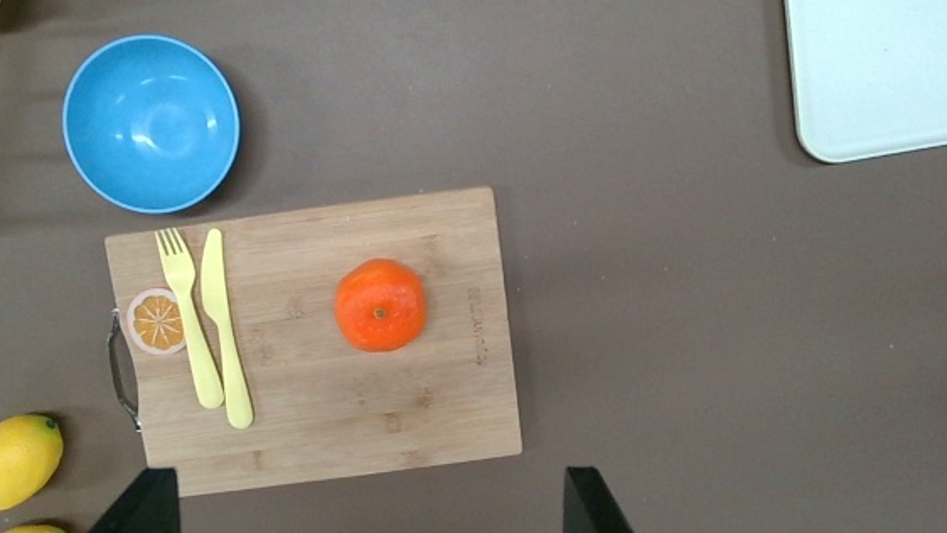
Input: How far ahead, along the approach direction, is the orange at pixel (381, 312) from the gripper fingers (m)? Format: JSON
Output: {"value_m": 0.331}
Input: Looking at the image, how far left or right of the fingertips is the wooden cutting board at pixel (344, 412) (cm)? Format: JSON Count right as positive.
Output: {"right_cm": -5.1}
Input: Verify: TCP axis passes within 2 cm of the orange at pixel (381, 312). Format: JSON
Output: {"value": false}
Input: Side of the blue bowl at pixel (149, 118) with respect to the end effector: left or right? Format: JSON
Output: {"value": "left"}
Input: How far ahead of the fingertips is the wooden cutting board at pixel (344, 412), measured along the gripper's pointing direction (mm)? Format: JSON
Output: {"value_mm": 390}
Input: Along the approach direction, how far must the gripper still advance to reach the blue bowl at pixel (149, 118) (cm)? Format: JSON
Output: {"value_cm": 37.9}
